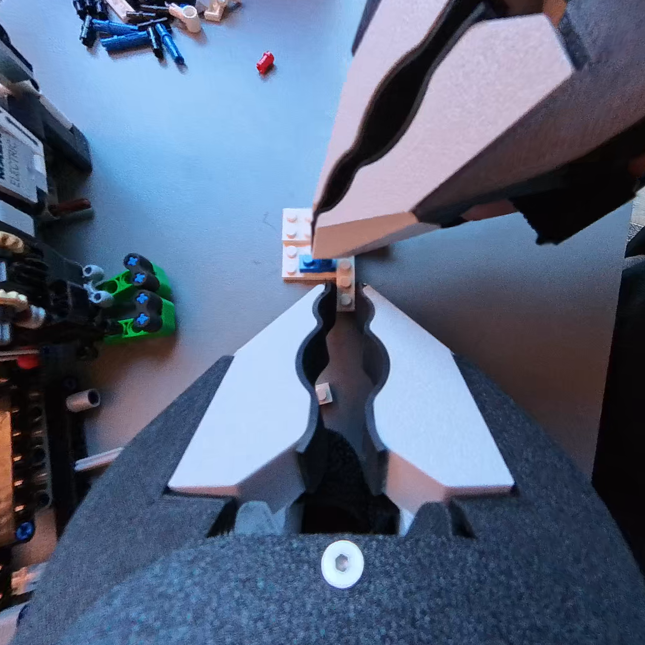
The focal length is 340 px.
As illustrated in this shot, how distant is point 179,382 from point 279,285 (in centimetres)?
5.8

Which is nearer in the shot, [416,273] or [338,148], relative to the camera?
[338,148]

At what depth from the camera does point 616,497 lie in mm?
126

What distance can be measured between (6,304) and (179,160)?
103mm

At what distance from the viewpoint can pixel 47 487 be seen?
132 mm

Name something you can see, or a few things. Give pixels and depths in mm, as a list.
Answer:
- small blue plate (315,265): 151 mm
- narrow white plate (345,284): 147 mm

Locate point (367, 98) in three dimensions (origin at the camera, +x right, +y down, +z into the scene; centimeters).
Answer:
(1.4, -6.4, 9.9)

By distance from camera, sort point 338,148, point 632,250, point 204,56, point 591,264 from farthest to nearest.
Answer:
1. point 632,250
2. point 204,56
3. point 591,264
4. point 338,148

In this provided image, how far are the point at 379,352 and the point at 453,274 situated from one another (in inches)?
2.97

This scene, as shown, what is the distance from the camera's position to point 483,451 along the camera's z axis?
0.221ft

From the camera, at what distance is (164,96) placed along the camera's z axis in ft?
0.609

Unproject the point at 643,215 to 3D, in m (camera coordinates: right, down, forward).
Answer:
(0.845, -0.280, 0.832)

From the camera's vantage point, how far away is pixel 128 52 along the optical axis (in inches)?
7.65

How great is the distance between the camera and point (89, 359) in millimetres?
137

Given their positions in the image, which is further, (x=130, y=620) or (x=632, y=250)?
(x=632, y=250)

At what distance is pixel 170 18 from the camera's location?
0.648 ft

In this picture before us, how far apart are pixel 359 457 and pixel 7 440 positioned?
0.401 ft

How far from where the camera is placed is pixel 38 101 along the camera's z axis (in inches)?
6.01
